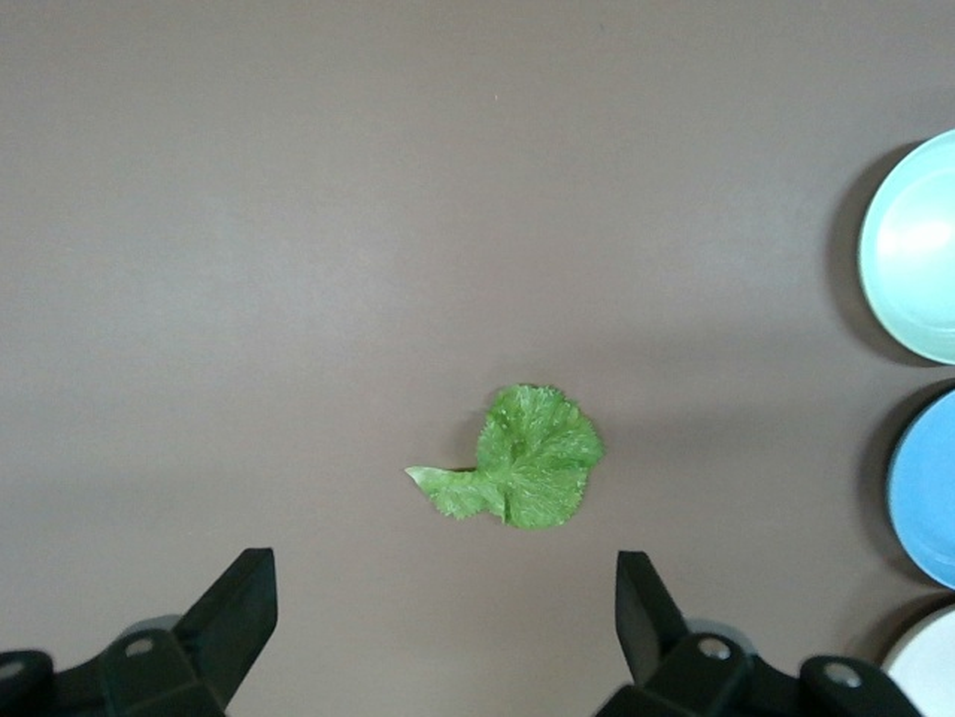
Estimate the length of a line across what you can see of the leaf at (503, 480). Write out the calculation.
Actual size ~ 14.5 cm
Edge pixels: (459, 518), (582, 414)
Size in pixels = sqrt((582 - 459)**2 + (518 - 414)**2) = 161 px
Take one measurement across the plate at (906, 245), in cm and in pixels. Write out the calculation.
Actual size ~ 15.8 cm
Edge pixels: (907, 156), (907, 347)
Size in pixels = 347 - 156 = 191 px
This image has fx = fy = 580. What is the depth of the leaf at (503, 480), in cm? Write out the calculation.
Depth = focal length * actual size / size in pixels = 580 * 14.5 / 161 = 52.2 cm
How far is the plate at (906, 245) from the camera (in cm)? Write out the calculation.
Depth = focal length * actual size / size in pixels = 580 * 15.8 / 191 = 48.0 cm
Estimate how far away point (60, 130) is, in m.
0.488
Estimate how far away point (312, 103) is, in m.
0.488
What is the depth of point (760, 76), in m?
0.490
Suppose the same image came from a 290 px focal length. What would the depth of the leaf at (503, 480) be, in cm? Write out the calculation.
Depth = focal length * actual size / size in pixels = 290 * 14.5 / 161 = 26.1 cm
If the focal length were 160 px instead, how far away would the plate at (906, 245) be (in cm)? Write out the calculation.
Depth = focal length * actual size / size in pixels = 160 * 15.8 / 191 = 13.2 cm
